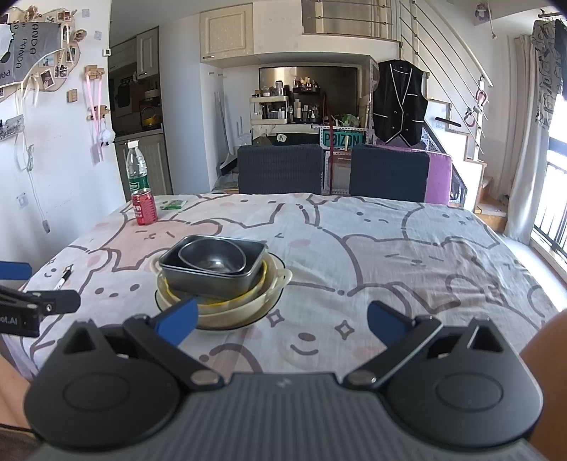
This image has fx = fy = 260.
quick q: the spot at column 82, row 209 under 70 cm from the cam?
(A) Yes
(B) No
(B) No
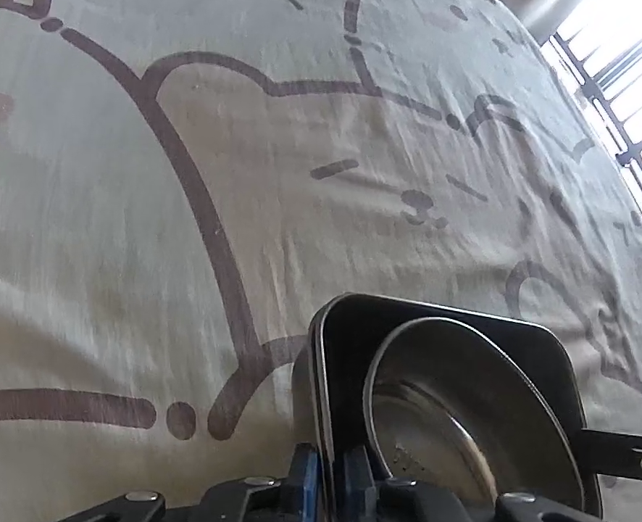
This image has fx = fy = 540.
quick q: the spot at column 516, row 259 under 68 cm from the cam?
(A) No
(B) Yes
(B) Yes
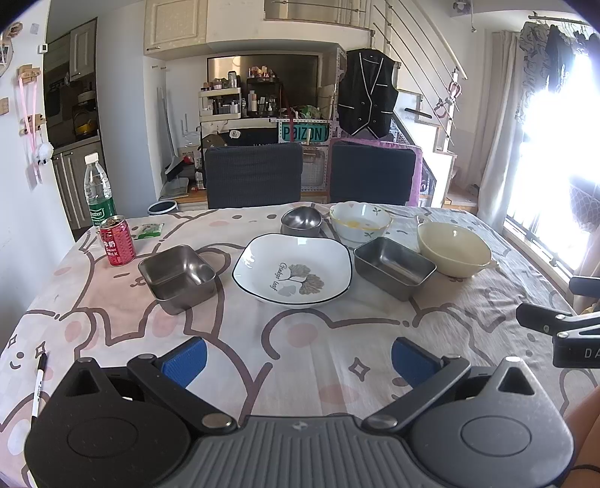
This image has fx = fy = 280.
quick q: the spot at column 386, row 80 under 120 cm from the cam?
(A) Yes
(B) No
(B) No
